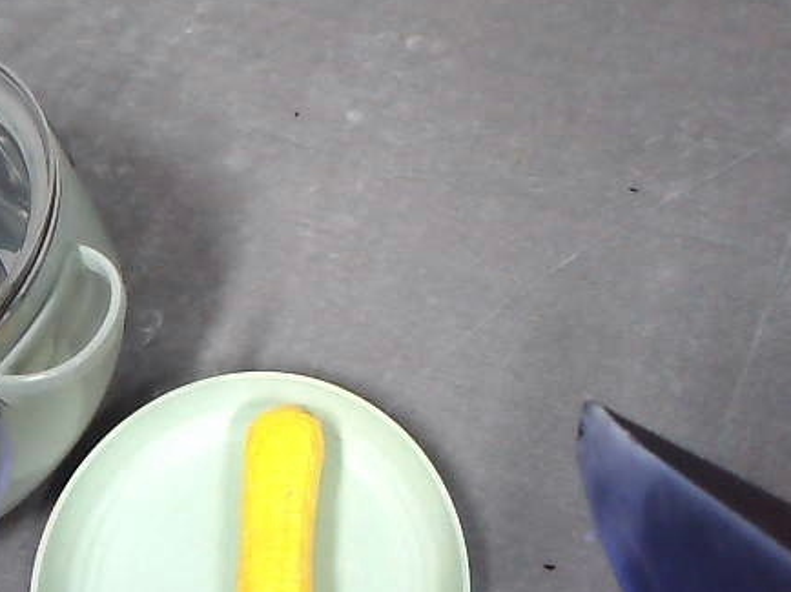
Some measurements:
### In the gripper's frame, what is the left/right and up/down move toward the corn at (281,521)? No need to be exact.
In the gripper's own frame, pointing the fingers straight at the corn at (281,521) calls for a shift of 1 cm to the left and 17 cm down.

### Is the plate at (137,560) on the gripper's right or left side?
The answer is left.

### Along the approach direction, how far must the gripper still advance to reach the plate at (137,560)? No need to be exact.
Looks like 21 cm.

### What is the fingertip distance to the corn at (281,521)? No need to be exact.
Roughly 26 cm.

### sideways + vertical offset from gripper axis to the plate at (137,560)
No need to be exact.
Move 8 cm to the left and 21 cm down.

